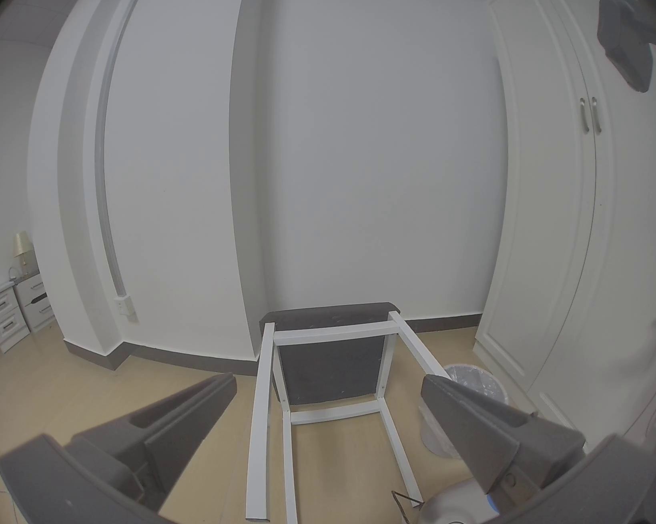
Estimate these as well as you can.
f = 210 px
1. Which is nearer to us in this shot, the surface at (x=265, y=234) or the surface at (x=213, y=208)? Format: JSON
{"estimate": "surface at (x=213, y=208)"}
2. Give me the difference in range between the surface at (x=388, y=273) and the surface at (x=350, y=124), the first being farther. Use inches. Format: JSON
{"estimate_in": 7.5}
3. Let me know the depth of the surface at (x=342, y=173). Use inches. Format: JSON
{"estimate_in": 32.9}
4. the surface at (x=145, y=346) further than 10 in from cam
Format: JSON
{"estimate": true}
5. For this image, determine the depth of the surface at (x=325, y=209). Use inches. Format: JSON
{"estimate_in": 34.6}
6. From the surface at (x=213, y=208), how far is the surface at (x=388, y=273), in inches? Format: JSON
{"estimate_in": 30.8}
